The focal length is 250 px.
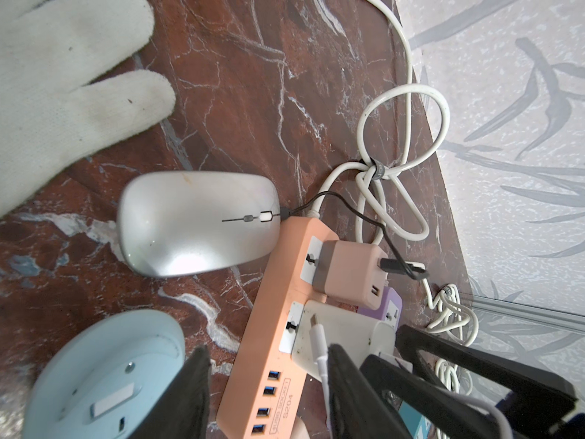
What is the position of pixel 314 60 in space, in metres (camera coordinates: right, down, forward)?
(0.020, -0.146, 0.244)

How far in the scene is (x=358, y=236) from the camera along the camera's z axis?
0.965 feet

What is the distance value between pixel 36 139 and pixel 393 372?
0.195 meters

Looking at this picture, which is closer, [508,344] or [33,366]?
[33,366]

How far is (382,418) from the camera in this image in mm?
64

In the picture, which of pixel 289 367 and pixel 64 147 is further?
pixel 289 367

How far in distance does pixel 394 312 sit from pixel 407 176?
210mm

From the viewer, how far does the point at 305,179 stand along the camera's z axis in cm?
23.7

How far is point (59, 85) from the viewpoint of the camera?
0.102 metres

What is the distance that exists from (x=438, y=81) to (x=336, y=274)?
454 millimetres

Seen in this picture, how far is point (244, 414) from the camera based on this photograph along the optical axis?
164 millimetres

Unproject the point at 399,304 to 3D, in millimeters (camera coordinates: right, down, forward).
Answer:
(134, 101, 329)

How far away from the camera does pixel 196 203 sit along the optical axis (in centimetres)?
13.4

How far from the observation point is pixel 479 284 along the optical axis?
2.776 ft

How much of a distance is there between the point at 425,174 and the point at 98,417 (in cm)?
53.5

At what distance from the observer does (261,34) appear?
7.66 inches

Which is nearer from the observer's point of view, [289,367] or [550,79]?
[289,367]

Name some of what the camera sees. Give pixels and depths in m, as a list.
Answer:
- upturned pale-blue mouse (102, 360): 0.083 m
- orange power strip (294, 247): 0.193 m
